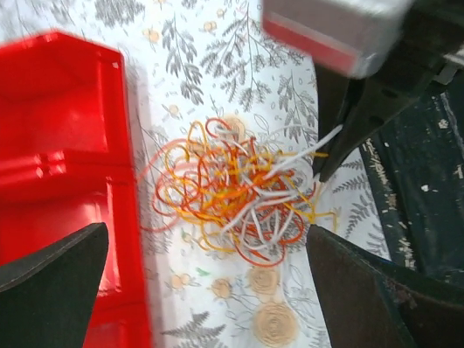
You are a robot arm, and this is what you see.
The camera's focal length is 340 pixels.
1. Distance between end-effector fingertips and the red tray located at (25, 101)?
Around 0.328 m to the red tray located at (25, 101).
